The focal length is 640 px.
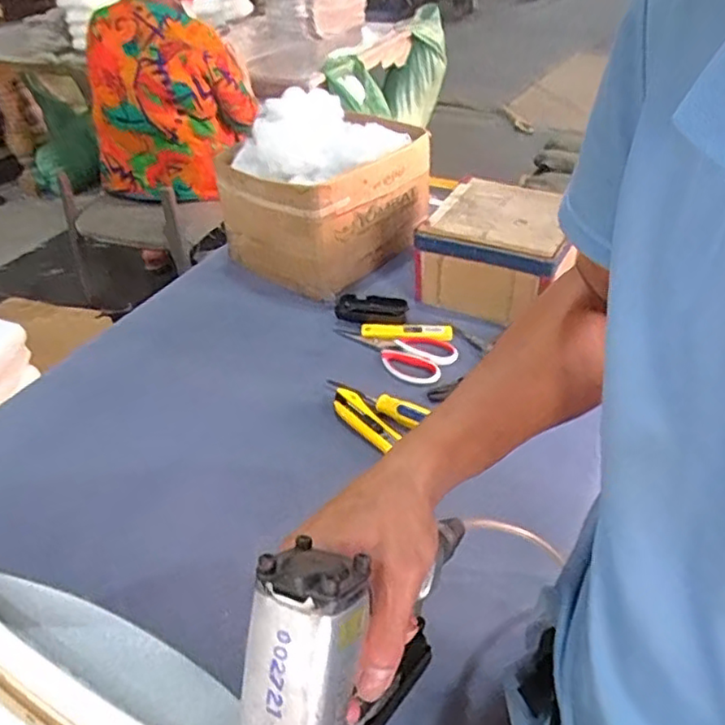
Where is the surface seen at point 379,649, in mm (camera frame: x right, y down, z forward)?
(8, 139, 310)

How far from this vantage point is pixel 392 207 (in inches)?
41.73

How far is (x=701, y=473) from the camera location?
269 mm

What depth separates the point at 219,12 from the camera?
2511 mm

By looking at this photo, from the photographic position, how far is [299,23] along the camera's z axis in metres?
2.442

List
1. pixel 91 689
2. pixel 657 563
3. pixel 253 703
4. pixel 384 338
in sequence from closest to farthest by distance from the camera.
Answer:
pixel 253 703
pixel 657 563
pixel 91 689
pixel 384 338

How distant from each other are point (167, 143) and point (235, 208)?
1068mm

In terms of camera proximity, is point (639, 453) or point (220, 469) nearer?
point (639, 453)

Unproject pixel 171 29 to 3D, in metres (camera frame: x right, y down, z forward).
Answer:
(-0.531, -0.927, 1.774)

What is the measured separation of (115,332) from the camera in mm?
1030

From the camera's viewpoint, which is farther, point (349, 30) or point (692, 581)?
point (349, 30)

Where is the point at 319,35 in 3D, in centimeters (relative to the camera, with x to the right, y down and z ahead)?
(-16.9, -127.2, 247.5)

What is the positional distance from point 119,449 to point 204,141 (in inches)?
56.01

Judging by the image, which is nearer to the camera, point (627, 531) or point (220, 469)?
point (627, 531)

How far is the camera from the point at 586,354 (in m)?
0.412

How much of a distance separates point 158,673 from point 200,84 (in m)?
1.803

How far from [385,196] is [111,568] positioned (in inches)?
26.84

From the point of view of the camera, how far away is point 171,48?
5.865 ft

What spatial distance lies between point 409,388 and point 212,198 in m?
1.502

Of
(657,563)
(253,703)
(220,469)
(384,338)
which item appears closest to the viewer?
(253,703)

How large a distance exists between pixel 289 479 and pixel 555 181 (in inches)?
74.25

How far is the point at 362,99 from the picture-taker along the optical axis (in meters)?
2.348

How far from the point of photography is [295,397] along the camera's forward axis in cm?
85.8
